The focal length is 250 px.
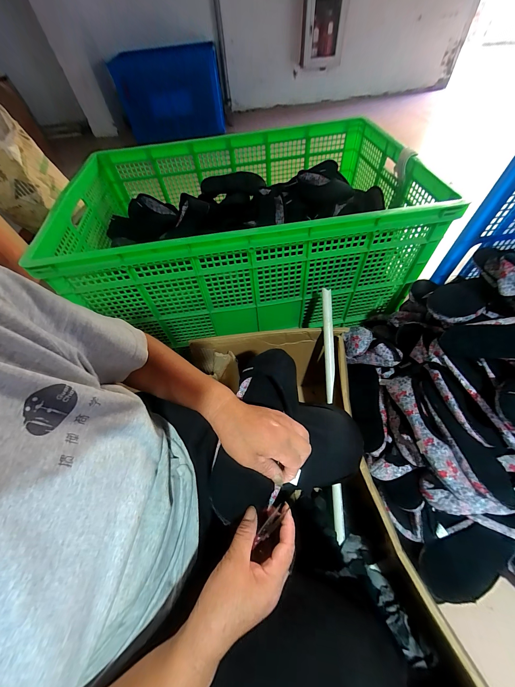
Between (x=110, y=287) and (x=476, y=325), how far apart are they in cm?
83.2

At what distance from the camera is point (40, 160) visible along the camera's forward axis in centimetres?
116.4

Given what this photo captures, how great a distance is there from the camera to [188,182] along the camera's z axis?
988mm

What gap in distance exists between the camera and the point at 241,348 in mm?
705

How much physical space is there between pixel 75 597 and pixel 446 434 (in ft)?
1.963

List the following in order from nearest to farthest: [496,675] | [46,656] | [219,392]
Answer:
[46,656], [219,392], [496,675]

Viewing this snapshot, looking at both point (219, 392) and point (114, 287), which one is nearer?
point (219, 392)

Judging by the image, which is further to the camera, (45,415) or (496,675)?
(496,675)

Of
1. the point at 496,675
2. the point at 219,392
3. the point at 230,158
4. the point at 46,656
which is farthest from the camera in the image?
the point at 230,158

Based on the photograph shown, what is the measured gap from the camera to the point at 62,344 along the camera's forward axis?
0.238 meters

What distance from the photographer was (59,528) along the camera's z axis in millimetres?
205

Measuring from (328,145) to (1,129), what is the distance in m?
1.361

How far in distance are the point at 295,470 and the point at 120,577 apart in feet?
0.687

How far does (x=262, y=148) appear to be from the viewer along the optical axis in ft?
3.045

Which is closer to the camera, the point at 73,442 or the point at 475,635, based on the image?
the point at 73,442

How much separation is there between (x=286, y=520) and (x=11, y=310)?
35.3cm

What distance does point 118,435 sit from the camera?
10.64 inches

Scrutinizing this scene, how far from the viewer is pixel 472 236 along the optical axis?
24.48 inches

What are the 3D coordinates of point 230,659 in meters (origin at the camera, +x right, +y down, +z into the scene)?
(-0.027, 0.323, 0.253)

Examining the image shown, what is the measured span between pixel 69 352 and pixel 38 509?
131 millimetres

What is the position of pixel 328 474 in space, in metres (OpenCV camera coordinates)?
(0.117, 0.215, 0.407)

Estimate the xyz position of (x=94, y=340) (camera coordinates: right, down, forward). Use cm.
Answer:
(-18.3, -0.4, 27.9)

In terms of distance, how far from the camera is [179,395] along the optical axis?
342 mm
